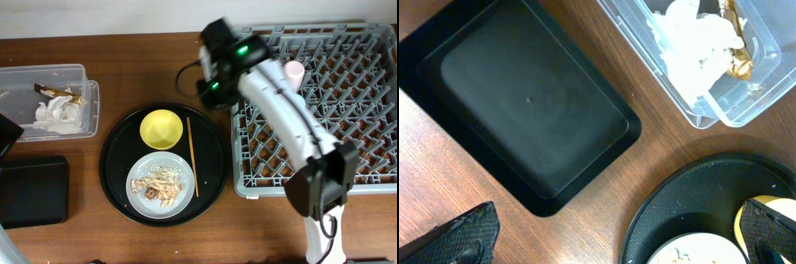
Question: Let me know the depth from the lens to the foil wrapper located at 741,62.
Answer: About 14.3 inches.

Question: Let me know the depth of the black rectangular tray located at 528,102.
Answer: About 13.6 inches.

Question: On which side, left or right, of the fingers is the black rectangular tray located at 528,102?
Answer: Going by the photo, left.

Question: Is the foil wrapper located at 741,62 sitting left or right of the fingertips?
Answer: It's right for the foil wrapper located at 741,62.

